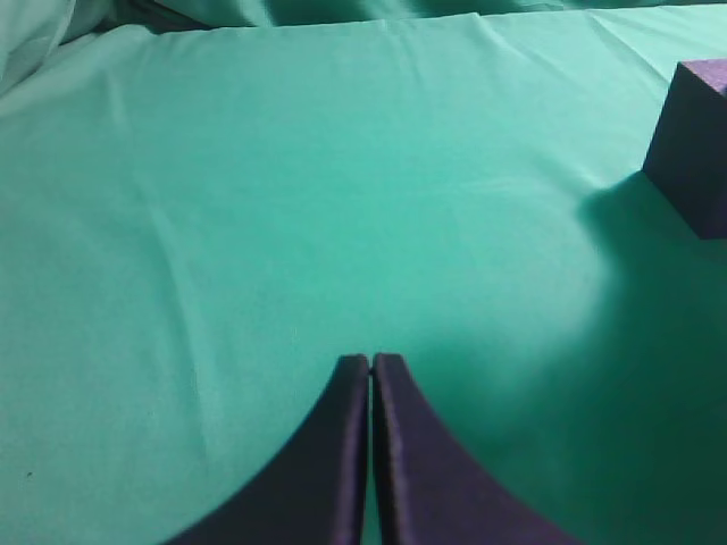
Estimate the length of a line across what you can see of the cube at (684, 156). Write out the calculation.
True size ≈ 9.1 cm
Edge pixels: (684, 61), (684, 219)
Size in the image = 219 − 61 = 158 px
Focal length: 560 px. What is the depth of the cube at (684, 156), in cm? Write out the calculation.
Distance from the camera = focal length × true size / size in the image = 560 × 9.1 / 158 = 32.3 cm
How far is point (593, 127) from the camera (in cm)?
42.1
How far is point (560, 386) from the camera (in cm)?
26.3
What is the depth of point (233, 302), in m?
0.318
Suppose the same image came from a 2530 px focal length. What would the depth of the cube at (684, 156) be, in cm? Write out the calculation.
Distance from the camera = focal length × true size / size in the image = 2530 × 9.1 / 158 = 145.7 cm
